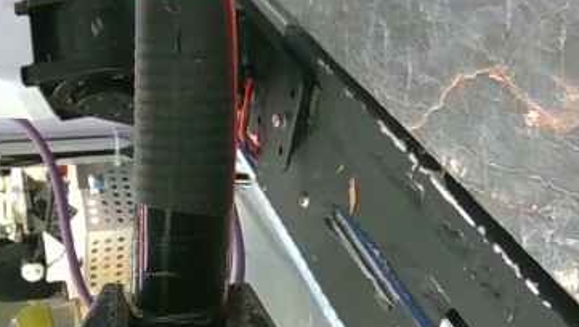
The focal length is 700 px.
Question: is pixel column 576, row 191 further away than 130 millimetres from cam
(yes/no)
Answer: yes

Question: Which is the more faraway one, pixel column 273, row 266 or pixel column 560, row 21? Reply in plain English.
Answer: That would be pixel column 273, row 266.

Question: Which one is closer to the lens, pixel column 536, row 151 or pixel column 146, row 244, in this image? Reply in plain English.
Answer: Pixel column 146, row 244 is nearer.

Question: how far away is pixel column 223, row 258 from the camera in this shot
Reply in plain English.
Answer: Roughly 126 millimetres.

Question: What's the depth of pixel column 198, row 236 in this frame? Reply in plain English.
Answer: Approximately 123 millimetres.

